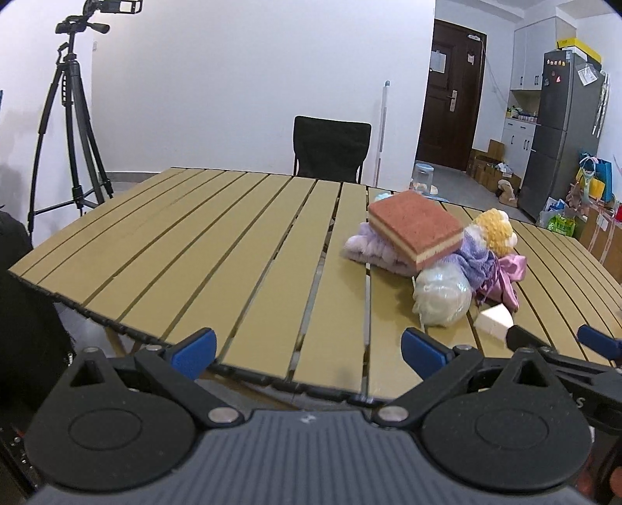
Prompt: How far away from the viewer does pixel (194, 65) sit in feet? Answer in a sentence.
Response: I'd say 5.1 ft.

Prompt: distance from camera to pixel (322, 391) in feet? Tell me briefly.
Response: Looks like 0.7 ft.

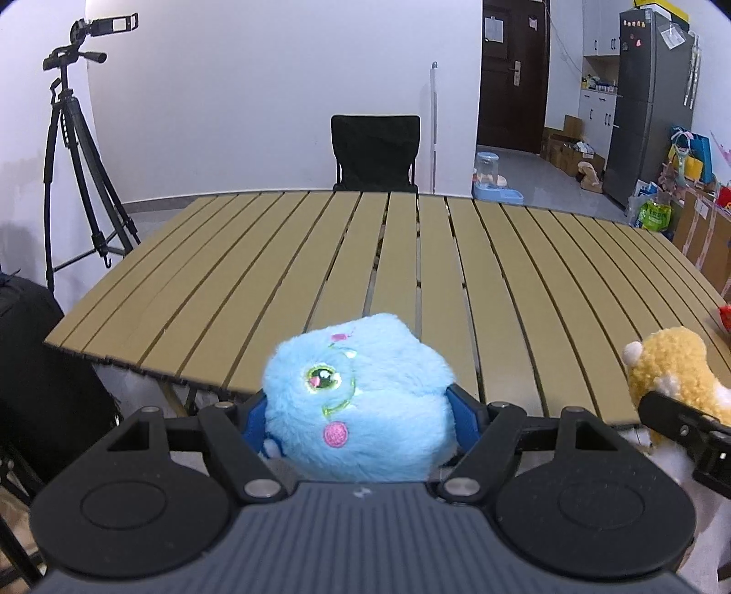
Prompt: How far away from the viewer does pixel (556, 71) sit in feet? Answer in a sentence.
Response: I'd say 9.3 ft.

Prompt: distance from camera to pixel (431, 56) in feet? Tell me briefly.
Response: Looks like 4.5 ft.

